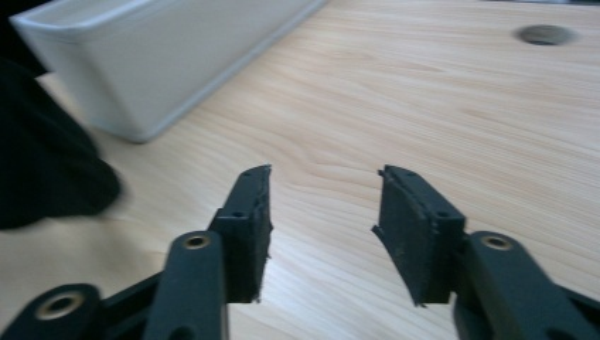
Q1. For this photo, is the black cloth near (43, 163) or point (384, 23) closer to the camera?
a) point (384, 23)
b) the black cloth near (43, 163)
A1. b)

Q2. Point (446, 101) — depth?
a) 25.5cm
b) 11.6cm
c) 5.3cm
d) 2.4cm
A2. a)

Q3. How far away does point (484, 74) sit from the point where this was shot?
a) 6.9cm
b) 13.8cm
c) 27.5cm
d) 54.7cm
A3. c)

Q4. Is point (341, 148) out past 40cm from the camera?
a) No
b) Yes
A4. a)

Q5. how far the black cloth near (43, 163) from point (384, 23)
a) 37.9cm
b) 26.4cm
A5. a)

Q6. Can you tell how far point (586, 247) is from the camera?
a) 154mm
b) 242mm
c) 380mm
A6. a)

